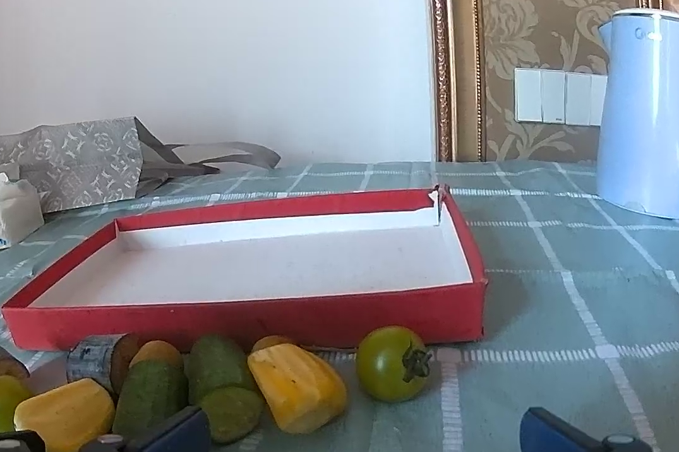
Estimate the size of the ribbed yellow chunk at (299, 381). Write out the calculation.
Actual size ≈ 4.2 cm
Edges: (280, 340), (321, 427)
Size in pixels = sqrt((321 - 280)^2 + (427 - 340)^2) = 96 px
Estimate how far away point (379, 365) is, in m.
0.209
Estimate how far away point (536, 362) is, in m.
0.239
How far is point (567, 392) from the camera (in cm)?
21.5
